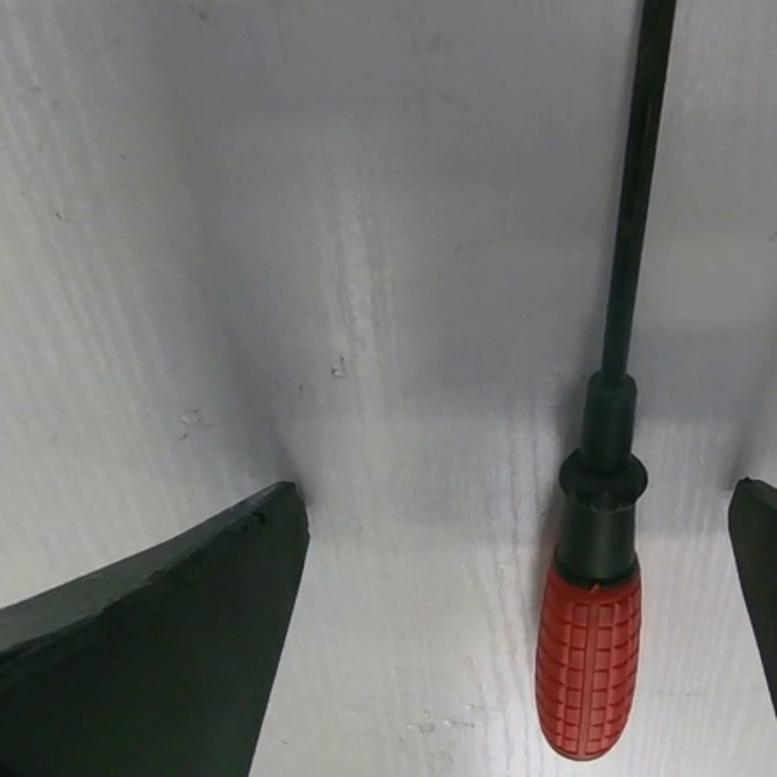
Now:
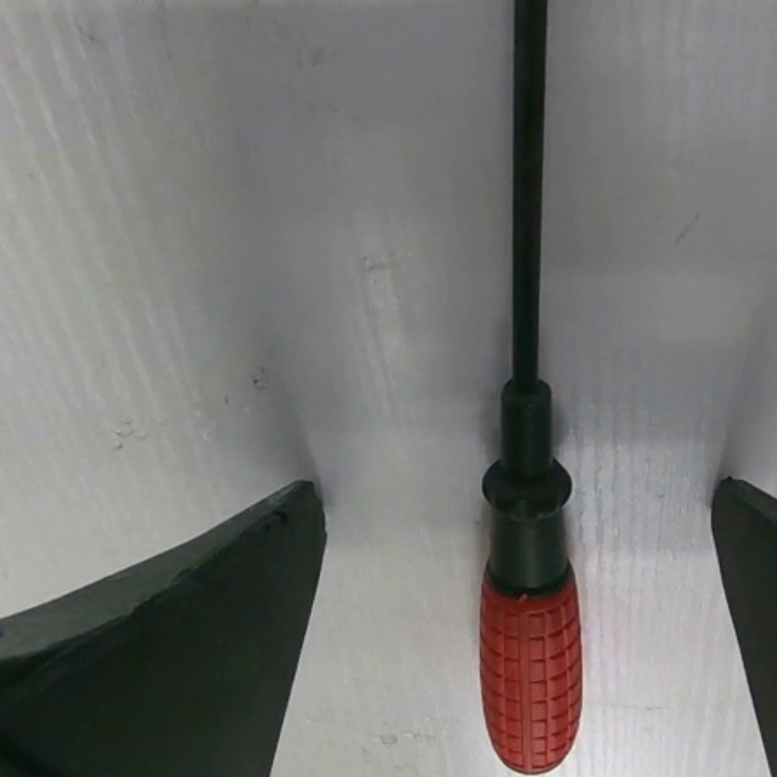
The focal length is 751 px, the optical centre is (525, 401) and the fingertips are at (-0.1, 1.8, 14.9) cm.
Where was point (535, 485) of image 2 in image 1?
[615, 478]
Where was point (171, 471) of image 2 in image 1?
[237, 460]
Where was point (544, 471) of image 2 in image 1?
[624, 465]
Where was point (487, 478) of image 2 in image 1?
[565, 470]
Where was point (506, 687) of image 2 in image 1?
[568, 676]
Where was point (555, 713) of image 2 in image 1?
[613, 701]
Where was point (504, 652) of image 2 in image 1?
[570, 642]
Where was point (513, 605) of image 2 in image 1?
[584, 596]
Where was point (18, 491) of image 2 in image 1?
[73, 479]
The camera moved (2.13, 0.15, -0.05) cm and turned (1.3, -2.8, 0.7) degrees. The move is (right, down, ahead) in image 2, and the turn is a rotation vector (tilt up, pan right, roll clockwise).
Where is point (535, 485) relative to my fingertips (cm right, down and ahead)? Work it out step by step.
Same point in image 1: (615, 478)
Lens distortion: small
Corrected for the turn = (615, 478) rotated by (-1.3, 2.8, -0.7) degrees = (654, 495)
Parallax in x = 654 - 535 = 119 px
Pixels from centre = 654 - 525 = 129 px
Depth = (focal length * move right - pixels from centre * move ahead) / parallax = (751 * 2.13 - 129 * (-0.05)) / 119 = (1599.63 - (-6.45)) / 119 = 1606.08 / 119 = 13.5 cm
Right of the camera = (x - centre x) * depth / focal length = (535 - 525) * 13.5 / 751 = 0.2 cm
Down from the camera = (y - centre y) * depth / focal length = (485 - 401) * 13.5 / 751 = 1.5 cm
Offset = (right, down, depth) - fingertips = (0.2, 1.5, 13.5) - (-0.1, 1.8, 14.9) = (0.3, -0.3, -1.4) cm
Between the fingers? maybe
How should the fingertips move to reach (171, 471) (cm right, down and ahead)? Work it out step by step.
Same point in image 1: (237, 460)
Lens distortion: small
Corrected for the turn = (237, 460) rotated by (-1.3, 2.8, -0.7) degrees = (279, 479)
Parallax in x = 279 - 171 = 108 px
Pixels from centre = 279 - 525 = -246 px
Depth = (focal length * move right - pixels from centre * move ahead) / parallax = (751 * 2.13 - (-246) * (-0.05)) / 108 = (1599.63 - 12.3) / 108 = 1587.33 / 108 = 14.7 cm
Right of the camera = (x - centre x) * depth / focal length = (171 - 525) * 14.7 / 751 = -6.9 cm
Down from the camera = (y - centre y) * depth / focal length = (471 - 401) * 14.7 / 751 = 1.4 cm
Offset = (right, down, depth) - fingertips = (-6.9, 1.4, 14.7) - (-0.1, 1.8, 14.9) = (-6.8, -0.4, -0.2) cm
Between the fingers? no
